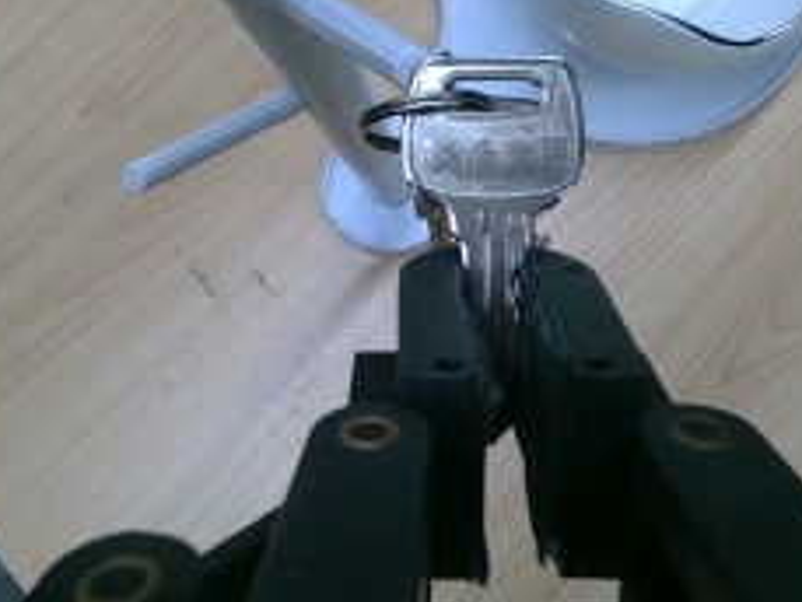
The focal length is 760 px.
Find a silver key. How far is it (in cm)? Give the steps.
Position in the image: (492, 162)
Endpoints: (488, 334), (496, 61)
Apparent size = sqrt((496 - 488)^2 + (334 - 61)^2) = 273 px
Physical size ≈ 3.6 cm
Depth = focal length * physical size / apparent size = 760 * 3.6 / 273 = 10.0 cm
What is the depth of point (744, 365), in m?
0.32
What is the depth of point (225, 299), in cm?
33.7
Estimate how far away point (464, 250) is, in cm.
10.1
